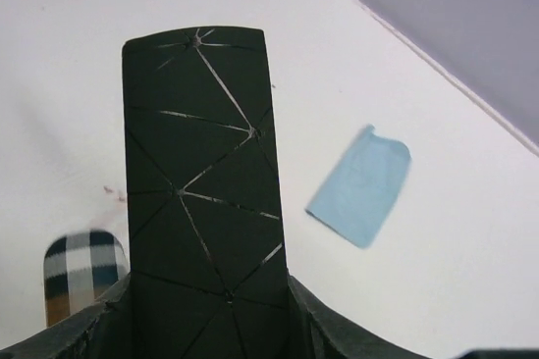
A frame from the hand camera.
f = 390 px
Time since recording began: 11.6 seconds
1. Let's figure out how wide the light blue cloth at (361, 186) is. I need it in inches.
2.7 inches
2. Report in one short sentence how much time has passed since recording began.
11.6 seconds have passed since recording began.
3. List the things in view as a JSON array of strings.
["black object with geometric lines", "light blue cloth", "checkered item", "white surface", "gripper"]
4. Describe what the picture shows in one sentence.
A dark gripper holds a long black object patterned with pale geometric lines above a white surface, where a light blue cloth and a checkered item lie.
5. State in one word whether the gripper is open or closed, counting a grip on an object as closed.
Closed
